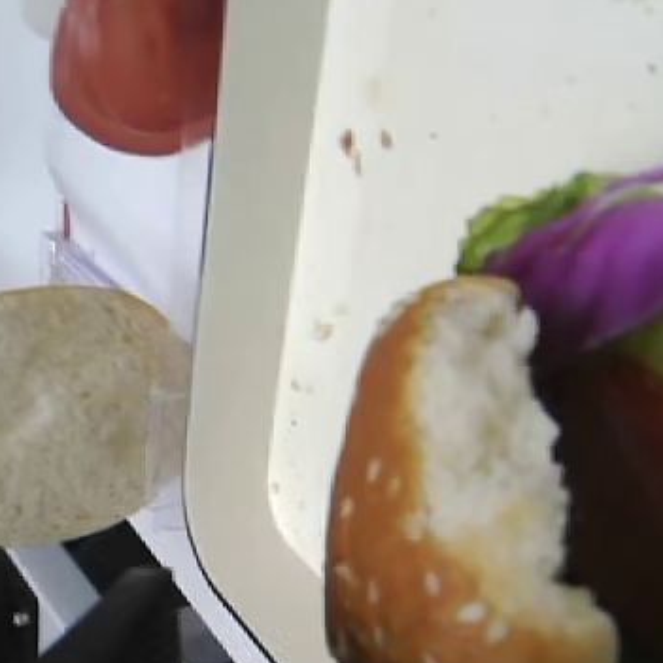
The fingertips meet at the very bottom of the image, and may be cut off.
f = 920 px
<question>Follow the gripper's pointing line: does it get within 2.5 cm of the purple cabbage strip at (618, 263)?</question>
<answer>No.</answer>
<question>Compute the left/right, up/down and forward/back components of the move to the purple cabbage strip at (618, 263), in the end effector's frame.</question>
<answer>Right: 3.5 cm / up: 4.5 cm / forward: 2.0 cm.</answer>
